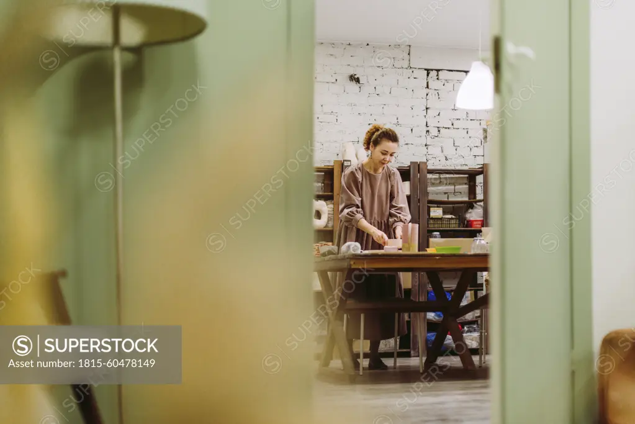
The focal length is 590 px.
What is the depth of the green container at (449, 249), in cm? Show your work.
Endpoints: (435, 249), (461, 249)
Actual size ≈ 15.6 cm
Size in the image = 461 - 435 = 26 px
Depth = focal length × actual size / size in the image = 590 × 15.6 / 26 = 354.0 cm
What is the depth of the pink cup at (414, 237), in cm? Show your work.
Endpoints: (414, 223), (414, 252)
Actual size ≈ 17.0 cm
Size in the image = 252 - 223 = 29 px
Depth = focal length × actual size / size in the image = 590 × 17.0 / 29 = 345.9 cm
